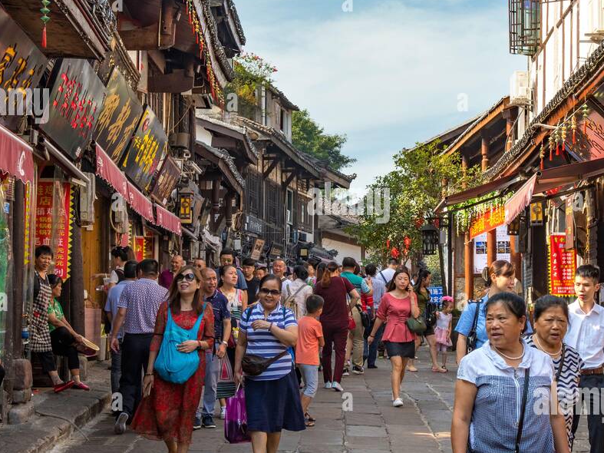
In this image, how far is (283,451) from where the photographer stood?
10.7 m

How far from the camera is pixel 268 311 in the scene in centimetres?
961

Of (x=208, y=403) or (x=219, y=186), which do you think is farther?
(x=219, y=186)

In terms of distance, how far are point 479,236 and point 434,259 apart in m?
9.59

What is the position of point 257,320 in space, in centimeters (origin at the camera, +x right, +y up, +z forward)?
(-37, -79, 948)

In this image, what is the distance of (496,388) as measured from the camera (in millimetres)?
5271

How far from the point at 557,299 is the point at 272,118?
4305 centimetres

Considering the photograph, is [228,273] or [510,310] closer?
[510,310]

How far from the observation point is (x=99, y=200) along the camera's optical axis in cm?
2016

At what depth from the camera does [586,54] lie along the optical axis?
2200 cm

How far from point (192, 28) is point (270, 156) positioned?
2415cm

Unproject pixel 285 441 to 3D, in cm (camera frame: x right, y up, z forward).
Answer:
(-16, -217, 1133)

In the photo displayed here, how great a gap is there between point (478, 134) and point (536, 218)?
45.1 ft

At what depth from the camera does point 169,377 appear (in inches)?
365

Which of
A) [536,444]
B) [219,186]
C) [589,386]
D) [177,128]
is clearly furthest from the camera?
[219,186]

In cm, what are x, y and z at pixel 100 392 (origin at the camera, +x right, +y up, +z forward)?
(-249, -206, 1402)

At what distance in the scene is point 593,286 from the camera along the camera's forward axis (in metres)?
9.14

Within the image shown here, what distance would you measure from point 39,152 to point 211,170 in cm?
2062

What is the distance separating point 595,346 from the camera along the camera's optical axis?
29.8 feet

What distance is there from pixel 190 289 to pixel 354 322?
31.8 ft

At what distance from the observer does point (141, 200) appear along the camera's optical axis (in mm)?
19968

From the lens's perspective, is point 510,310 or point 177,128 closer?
point 510,310

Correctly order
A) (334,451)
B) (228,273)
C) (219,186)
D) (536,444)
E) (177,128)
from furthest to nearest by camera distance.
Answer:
(219,186) > (177,128) > (228,273) > (334,451) > (536,444)
